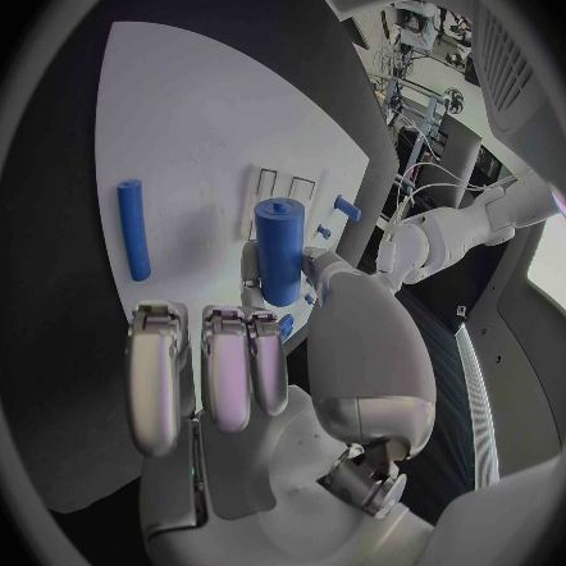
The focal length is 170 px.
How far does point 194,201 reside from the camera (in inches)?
4.46

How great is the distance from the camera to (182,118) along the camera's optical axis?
7.9cm

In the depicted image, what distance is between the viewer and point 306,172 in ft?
0.616

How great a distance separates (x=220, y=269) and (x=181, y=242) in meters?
0.050

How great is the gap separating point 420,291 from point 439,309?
426 mm

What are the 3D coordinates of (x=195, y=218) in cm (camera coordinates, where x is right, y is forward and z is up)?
(-6.8, 12.0, 4.0)

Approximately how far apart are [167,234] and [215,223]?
4.2 centimetres

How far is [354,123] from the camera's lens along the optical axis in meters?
0.210

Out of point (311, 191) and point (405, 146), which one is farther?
point (405, 146)

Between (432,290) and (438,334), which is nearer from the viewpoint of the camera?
(438,334)

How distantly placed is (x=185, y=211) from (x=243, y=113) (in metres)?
0.074

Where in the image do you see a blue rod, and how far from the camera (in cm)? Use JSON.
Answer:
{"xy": [136, 229], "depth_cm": 7.6}

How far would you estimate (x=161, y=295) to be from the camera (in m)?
0.123

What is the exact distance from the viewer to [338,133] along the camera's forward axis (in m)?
0.197

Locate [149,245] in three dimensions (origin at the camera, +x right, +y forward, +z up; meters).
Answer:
(-0.095, 0.100, 0.022)

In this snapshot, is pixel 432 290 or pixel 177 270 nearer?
pixel 177 270

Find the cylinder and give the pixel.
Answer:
[279,250]

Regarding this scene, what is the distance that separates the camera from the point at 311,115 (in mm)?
151

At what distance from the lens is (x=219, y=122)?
97 millimetres
